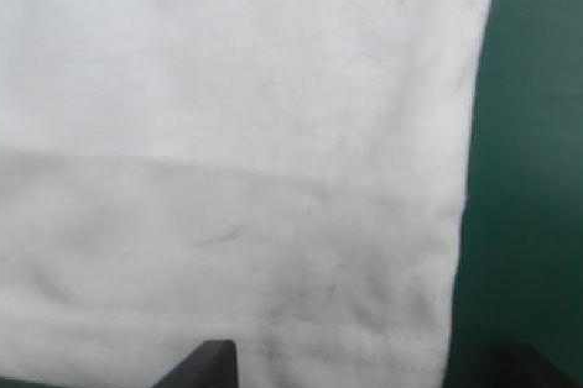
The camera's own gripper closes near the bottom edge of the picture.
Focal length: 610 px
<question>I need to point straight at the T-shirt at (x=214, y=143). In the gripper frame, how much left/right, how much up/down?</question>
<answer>Go 3.0cm left and 4.6cm up.</answer>
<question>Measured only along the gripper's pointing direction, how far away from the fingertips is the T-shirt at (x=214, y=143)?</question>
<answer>Roughly 1.4cm ahead of the tips.</answer>
